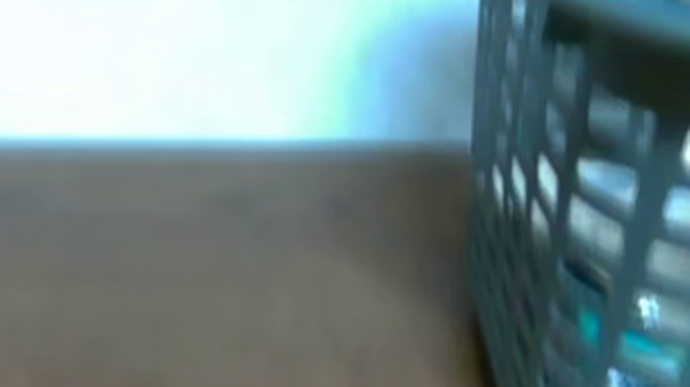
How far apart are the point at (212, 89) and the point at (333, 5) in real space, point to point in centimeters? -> 13.1
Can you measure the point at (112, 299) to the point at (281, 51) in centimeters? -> 26.9
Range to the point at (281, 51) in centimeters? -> 64.7
